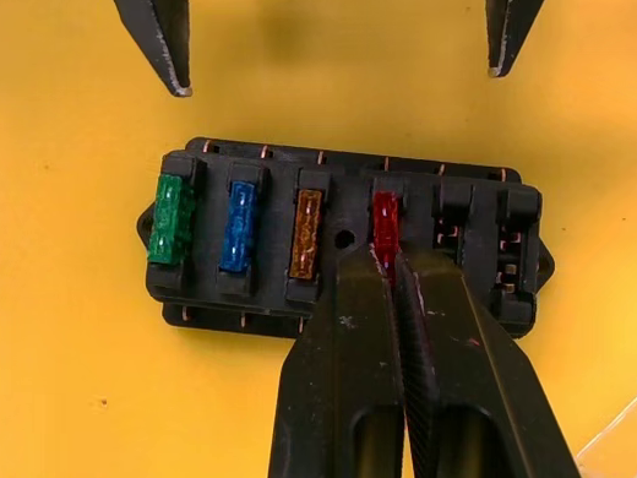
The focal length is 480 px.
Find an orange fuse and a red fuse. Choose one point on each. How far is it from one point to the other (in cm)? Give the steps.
Orange fuse: pixel (306, 233), depth ~ 11.5 cm
Red fuse: pixel (384, 221), depth ~ 11.1 cm
Offset across the image ~ 1.9 cm
Depth offset = 11.5 - 11.1 = 0.4 cm
Straight-line distance = sqrt(offset across the image**2 + depth offset**2) = sqrt(1.9**2 + 0.4**2) = 1.9 cm
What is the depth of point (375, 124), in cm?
14.2
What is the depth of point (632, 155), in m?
0.139
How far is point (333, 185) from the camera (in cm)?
12.0
